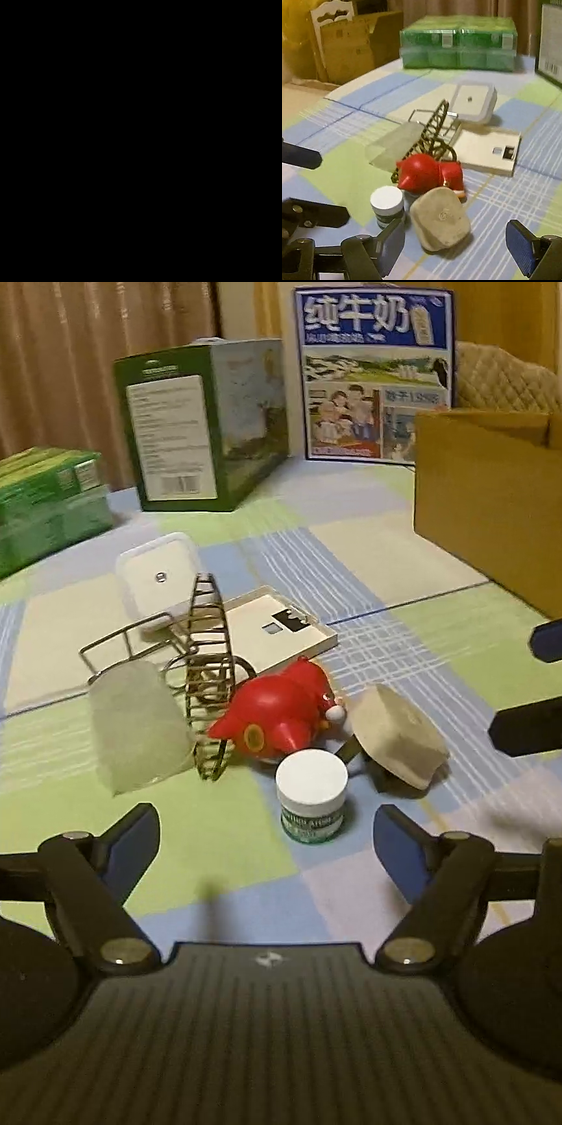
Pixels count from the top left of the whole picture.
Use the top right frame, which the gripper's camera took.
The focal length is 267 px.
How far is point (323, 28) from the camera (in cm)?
118.3
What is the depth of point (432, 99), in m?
0.47
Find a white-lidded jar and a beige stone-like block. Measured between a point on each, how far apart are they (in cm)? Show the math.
White-lidded jar: at (387, 204), depth ≈ 23.1 cm
Beige stone-like block: at (440, 219), depth ≈ 21.7 cm
Offset across the image ≈ 4.9 cm
Depth offset = 23.1 - 21.7 = 1.4 cm
Total distance = sqrt(offset across the image^2 + depth offset^2) = sqrt(4.9^2 + 1.4^2) = 5.1 cm
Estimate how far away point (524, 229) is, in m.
0.12
